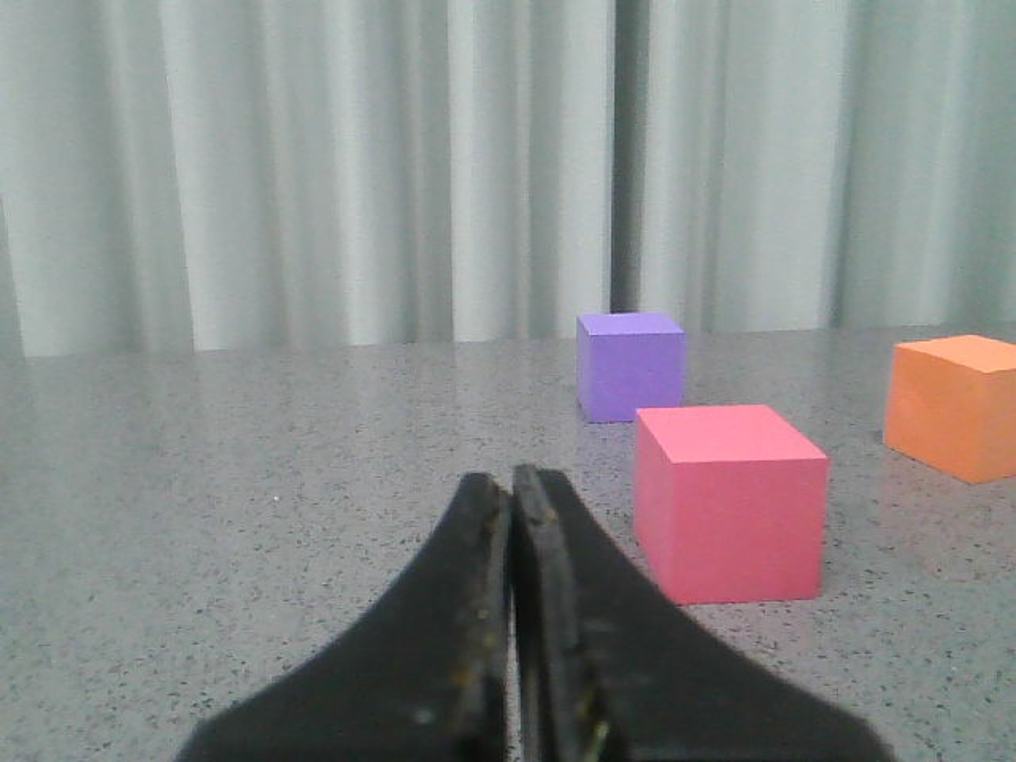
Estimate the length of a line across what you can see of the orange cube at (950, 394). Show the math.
Actual size ≈ 8.0 cm
Edges: (950, 337), (950, 473)
Size in the image = 473 − 337 = 136 px
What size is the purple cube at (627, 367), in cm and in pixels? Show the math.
Actual size ≈ 7.2 cm
Edges: (577, 367), (685, 367)
Size in the image = 685 − 577 = 108 px
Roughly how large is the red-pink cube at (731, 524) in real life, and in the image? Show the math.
Actual size ≈ 8.4 cm
Edges: (731, 405), (731, 602)
Size in the image = 602 − 405 = 197 px
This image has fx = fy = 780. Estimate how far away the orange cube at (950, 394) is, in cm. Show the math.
Distance = focal length × actual size ÷ size in the image = 780 × 8.0 ÷ 136 = 45.9 cm
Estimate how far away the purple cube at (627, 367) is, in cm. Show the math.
Distance = focal length × actual size ÷ size in the image = 780 × 7.2 ÷ 108 = 52.0 cm
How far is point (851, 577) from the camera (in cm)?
32.7
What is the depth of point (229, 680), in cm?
26.9
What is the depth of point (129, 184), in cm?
70.2
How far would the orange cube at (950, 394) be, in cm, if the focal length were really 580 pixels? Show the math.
Distance = focal length × actual size ÷ size in the image = 580 × 8.0 ÷ 136 = 34.1 cm
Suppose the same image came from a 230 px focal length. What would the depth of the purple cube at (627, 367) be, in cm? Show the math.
Distance = focal length × actual size ÷ size in the image = 230 × 7.2 ÷ 108 = 15.3 cm
